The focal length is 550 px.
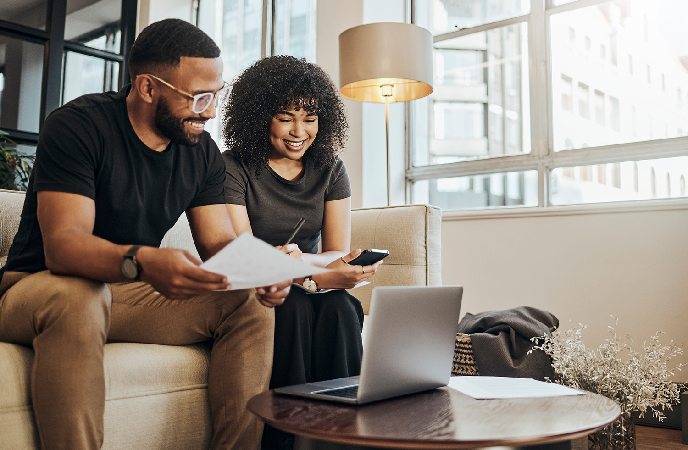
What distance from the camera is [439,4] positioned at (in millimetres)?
3361

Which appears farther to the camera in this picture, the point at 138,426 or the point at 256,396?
the point at 138,426

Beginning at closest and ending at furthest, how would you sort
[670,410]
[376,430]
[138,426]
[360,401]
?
[376,430] → [360,401] → [138,426] → [670,410]

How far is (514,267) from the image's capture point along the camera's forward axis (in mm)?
2727

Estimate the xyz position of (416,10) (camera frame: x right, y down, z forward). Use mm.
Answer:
(452, -1340, 3432)

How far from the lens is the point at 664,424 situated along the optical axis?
2086mm

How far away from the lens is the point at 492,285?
9.16 ft

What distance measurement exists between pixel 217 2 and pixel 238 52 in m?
0.50

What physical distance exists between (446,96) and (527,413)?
2737mm

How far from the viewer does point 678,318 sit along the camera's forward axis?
2.25 metres

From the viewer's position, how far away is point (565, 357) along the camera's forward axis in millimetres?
1675

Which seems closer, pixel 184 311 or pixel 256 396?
pixel 256 396

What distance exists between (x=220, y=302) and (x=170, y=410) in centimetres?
25

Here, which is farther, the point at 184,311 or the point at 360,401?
the point at 184,311

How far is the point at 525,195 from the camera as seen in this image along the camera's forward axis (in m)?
2.96

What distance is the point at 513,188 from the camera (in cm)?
301

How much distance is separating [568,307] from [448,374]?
1.76 meters

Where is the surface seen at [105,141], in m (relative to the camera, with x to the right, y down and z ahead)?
(-0.52, -0.18, 1.20)

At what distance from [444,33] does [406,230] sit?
1.87 meters

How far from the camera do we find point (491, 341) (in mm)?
1896

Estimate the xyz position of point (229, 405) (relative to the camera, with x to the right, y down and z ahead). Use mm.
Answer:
(-247, 390, 1184)

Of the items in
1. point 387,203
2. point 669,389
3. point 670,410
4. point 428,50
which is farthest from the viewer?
point 387,203

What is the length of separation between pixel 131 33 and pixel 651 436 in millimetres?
4153
